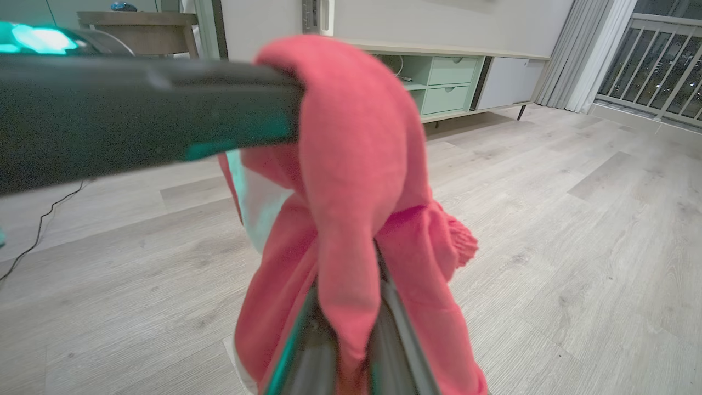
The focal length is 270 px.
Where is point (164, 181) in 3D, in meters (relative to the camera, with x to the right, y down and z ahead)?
(-0.780, -0.071, 1.140)

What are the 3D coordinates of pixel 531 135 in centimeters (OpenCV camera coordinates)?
(141.3, -49.4, 212.0)

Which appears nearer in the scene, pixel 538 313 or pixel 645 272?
pixel 538 313

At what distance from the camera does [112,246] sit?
811mm

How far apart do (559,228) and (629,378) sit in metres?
0.60

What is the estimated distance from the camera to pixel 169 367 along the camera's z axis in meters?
0.54

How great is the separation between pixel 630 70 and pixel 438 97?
285.5 cm

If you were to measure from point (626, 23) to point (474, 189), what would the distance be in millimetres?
2954

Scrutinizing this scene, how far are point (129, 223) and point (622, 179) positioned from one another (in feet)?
8.08

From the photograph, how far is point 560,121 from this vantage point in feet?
8.66

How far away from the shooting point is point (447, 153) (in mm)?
1640

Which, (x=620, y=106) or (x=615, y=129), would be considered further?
(x=620, y=106)

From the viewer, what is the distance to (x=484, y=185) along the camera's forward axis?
4.384ft

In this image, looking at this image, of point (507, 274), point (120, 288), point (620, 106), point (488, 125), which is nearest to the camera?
point (120, 288)

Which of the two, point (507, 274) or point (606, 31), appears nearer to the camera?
point (507, 274)

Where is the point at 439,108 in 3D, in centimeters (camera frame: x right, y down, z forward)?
(54.3, -54.4, 166.4)

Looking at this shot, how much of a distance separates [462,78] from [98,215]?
6.134 feet

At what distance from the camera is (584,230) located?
108.0cm

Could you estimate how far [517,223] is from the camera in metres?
1.08

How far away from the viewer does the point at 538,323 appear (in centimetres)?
69.7

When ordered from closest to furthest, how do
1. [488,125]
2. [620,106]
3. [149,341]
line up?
[149,341] < [488,125] < [620,106]

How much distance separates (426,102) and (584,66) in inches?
99.09

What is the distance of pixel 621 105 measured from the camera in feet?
9.63
